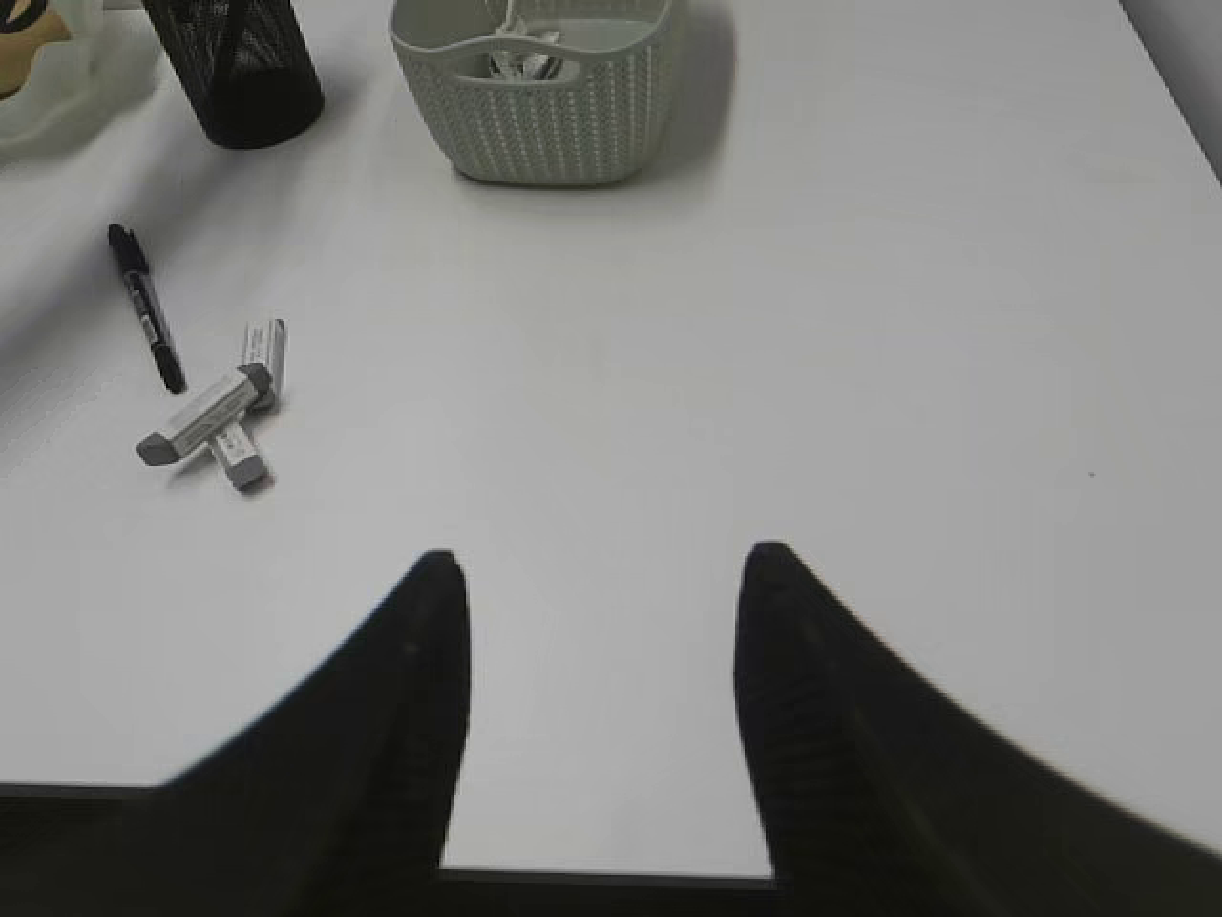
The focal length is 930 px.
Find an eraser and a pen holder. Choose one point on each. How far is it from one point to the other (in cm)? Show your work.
Eraser: pixel (249, 383), depth ~ 42.7 cm
Pen holder: pixel (239, 56), depth ~ 54.8 cm
Offset in the image plane ~ 20.1 cm
Depth offset = 54.8 - 42.7 = 12.1 cm
Total distance = sqrt(offset in the image plane**2 + depth offset**2) = sqrt(20.1**2 + 12.1**2) = 23.5 cm
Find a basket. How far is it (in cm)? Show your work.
Pixel: (587, 125)
Edges: (413, 92), (674, 92)
Size in pixels = 674 - 413 = 261 px
True size ~ 14.0 cm
Distance from the camera = focal length * true size / size in pixels = 930 * 14.0 / 261 = 49.9 cm
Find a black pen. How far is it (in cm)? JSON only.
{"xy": [134, 266], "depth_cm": 50.7}
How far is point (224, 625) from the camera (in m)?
0.375
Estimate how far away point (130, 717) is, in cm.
35.5
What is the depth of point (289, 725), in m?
0.079
